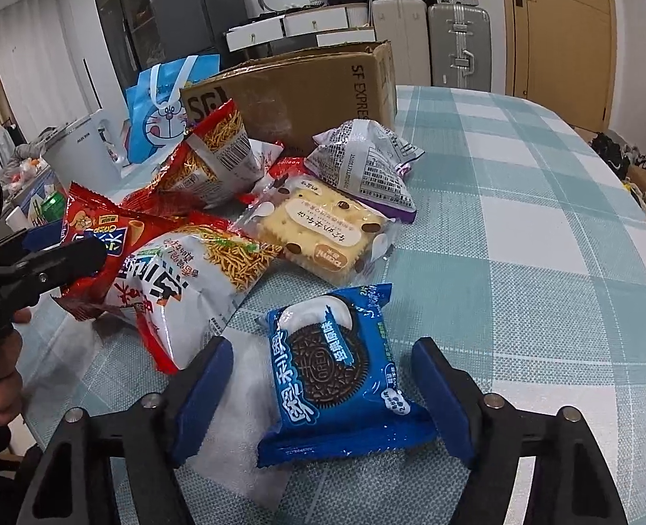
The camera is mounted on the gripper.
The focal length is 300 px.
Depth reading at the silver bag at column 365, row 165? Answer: Around 21.2cm.
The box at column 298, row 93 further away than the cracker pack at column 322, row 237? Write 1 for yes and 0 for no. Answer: 1
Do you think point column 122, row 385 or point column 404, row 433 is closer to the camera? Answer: Point column 404, row 433 is in front.
